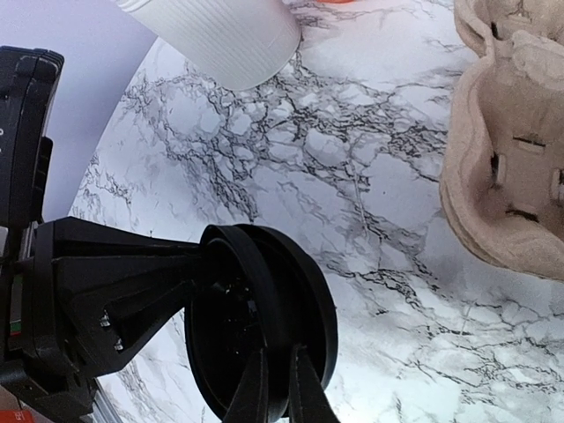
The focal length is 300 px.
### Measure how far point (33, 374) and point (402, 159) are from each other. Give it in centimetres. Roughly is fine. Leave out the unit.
22

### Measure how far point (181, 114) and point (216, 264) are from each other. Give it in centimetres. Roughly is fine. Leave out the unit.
24

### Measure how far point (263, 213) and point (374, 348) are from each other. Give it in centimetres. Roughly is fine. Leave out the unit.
13

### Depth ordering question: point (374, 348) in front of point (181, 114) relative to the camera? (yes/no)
yes

